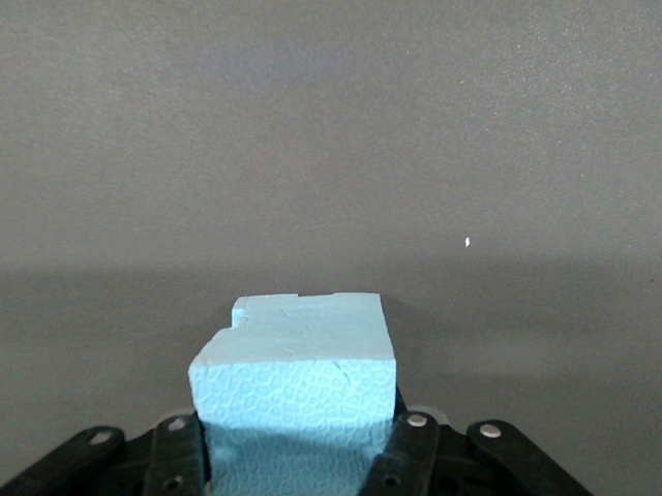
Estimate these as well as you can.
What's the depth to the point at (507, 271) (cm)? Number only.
16.5

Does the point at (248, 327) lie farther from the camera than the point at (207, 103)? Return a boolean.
False

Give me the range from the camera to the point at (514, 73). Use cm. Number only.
15.3

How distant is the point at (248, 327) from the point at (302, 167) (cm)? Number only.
6.6

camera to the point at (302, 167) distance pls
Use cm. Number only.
15.9

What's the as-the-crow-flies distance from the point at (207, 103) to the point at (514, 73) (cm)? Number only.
11.9

